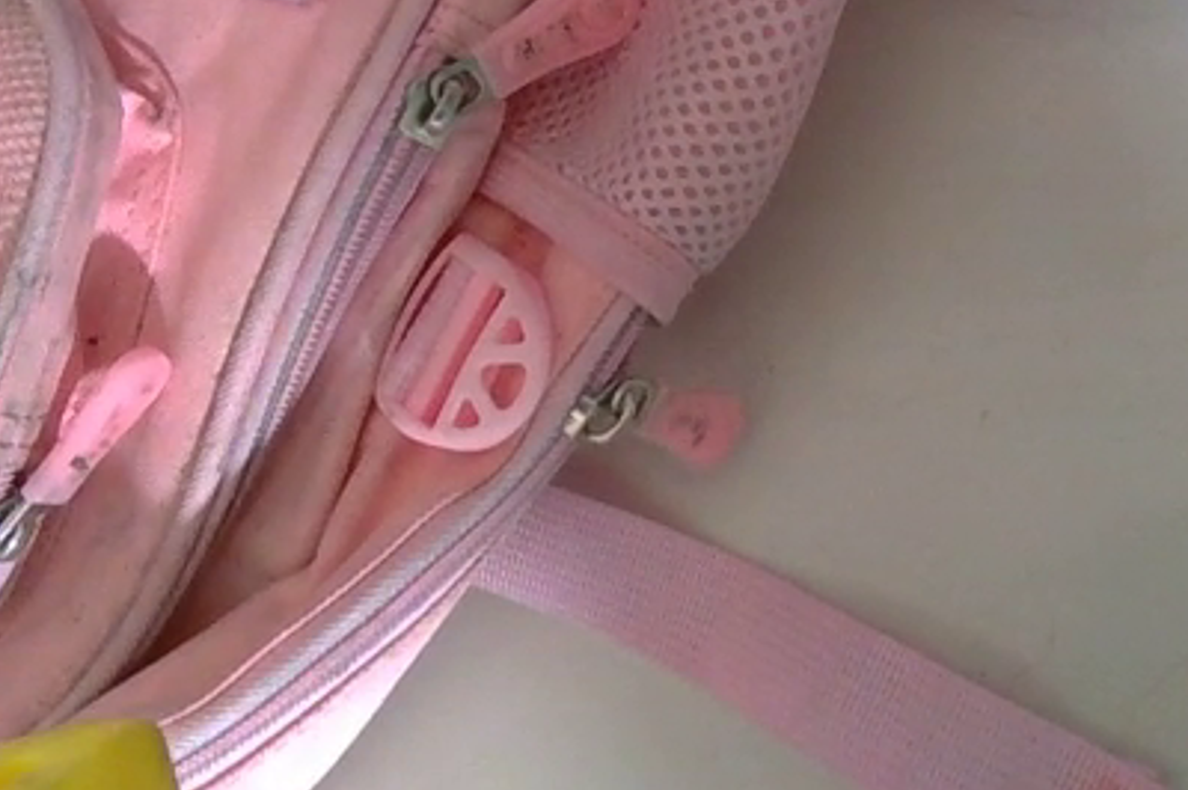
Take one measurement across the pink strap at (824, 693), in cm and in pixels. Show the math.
Actual span ~ 2.5 cm
Edges: (795, 747), (862, 625)
Span in the image = sqrt((862 - 795)**2 + (747 - 625)**2) = 139 px
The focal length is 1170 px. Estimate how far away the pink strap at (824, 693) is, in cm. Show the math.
Distance from the camera = focal length * actual span / span in the image = 1170 * 2.5 / 139 = 21.0 cm
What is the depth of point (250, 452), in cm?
20.0
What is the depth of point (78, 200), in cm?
18.3
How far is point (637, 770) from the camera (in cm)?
22.2
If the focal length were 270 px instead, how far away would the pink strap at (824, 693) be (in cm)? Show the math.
Distance from the camera = focal length * actual span / span in the image = 270 * 2.5 / 139 = 4.9 cm
